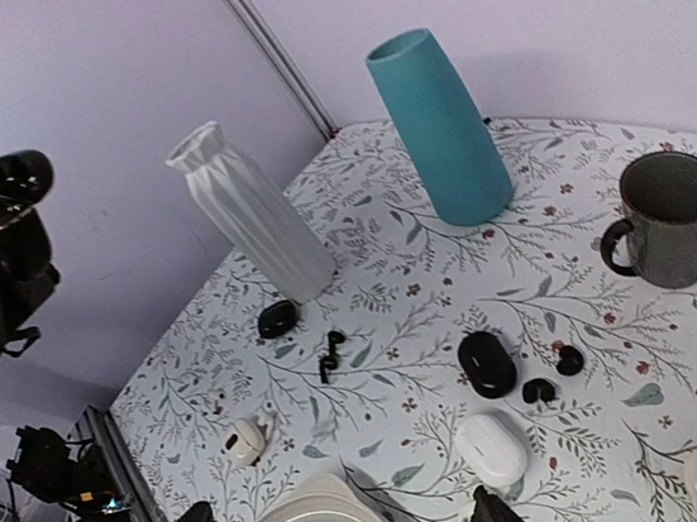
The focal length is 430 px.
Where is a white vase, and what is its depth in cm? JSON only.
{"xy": [229, 186], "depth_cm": 42.3}
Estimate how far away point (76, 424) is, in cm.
67.7
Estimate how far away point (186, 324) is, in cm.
67.3
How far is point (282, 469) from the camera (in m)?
0.406
